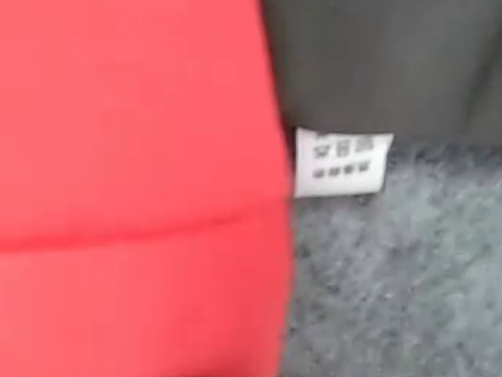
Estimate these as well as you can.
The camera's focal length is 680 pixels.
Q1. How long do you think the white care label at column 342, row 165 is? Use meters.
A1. About 0.015 meters.

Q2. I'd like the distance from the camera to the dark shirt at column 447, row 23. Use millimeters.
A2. Depth: 99 millimeters.

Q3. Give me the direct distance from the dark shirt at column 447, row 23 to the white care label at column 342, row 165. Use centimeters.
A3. approx 2.6 centimeters

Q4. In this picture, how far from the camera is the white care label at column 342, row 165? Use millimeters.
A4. About 112 millimeters.

